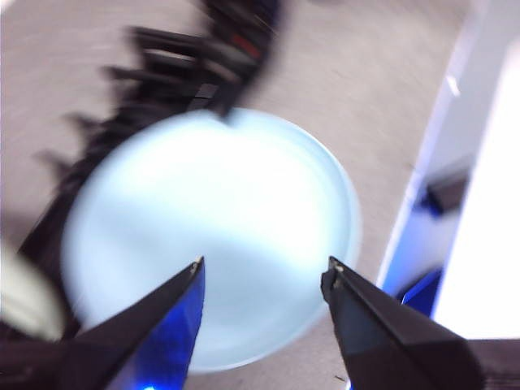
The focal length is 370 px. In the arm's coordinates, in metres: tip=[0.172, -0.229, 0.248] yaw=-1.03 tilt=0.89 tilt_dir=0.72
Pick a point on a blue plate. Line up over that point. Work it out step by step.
Blue plate: at (219, 236)
Where the gripper would land: (327, 356)
Error right in the picture: about -0.073 m
Error up in the picture: about 0.083 m
Picture right, in the arm's axes = (cos(yaw), sin(yaw)) = (cos(-1.03), sin(-1.03)) = (0.515, -0.857)
Picture up, in the arm's axes = (-sin(yaw), cos(yaw)) = (0.857, 0.515)
Move = error right * picture right + error up * picture up = -0.073 * (0.515, -0.857) + 0.083 * (0.857, 0.515) = (0.034, 0.105) m
Target = tip + move = (0.172, -0.229) + (0.034, 0.105) = (0.206, -0.124) m
Distance to move = sqrt(0.034^2 + 0.105^2) = 0.110 m
Lined up to begin with (within 0.02 m)? 0.110 >= 0.02, so no
